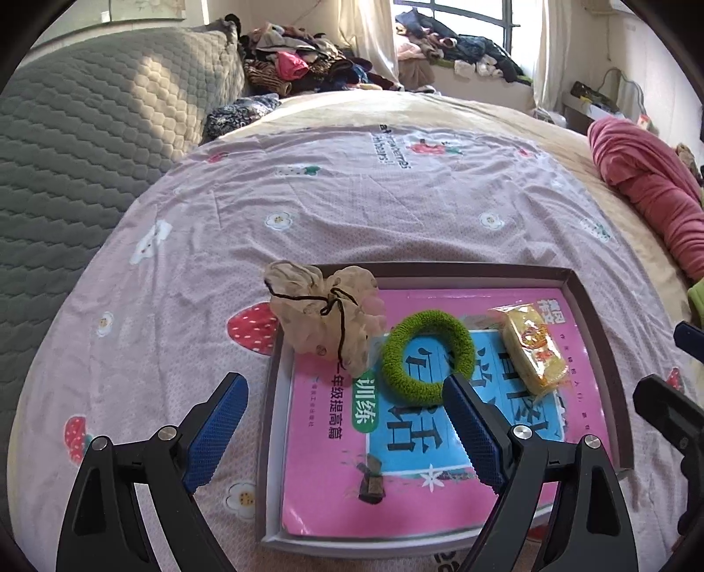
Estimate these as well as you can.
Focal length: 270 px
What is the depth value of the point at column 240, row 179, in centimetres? 40.9 centimetres
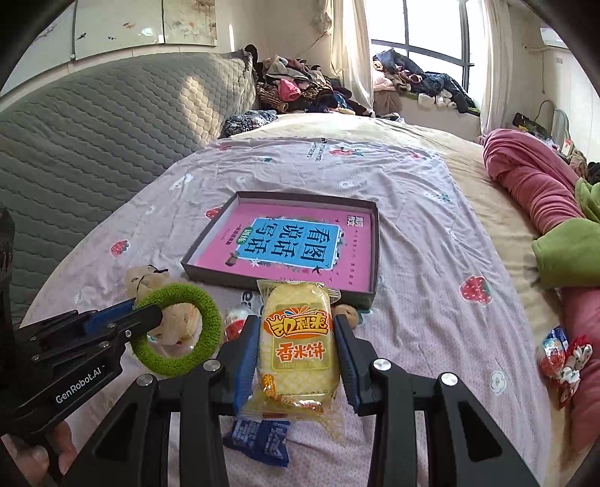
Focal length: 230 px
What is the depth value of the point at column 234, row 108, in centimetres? 114.9 centimetres
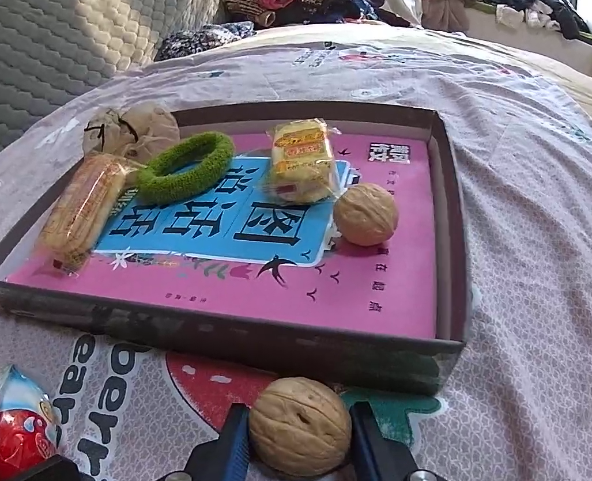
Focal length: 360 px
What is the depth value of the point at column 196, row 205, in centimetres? 23.4 centimetres
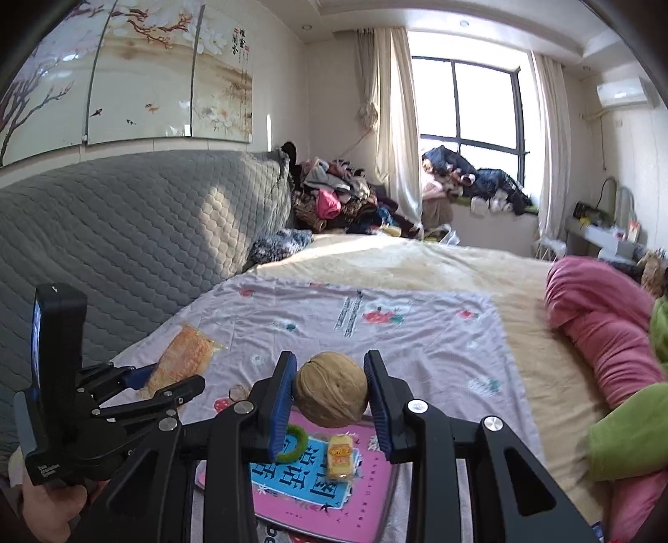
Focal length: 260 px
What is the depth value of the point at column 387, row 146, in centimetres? 211.4 centimetres
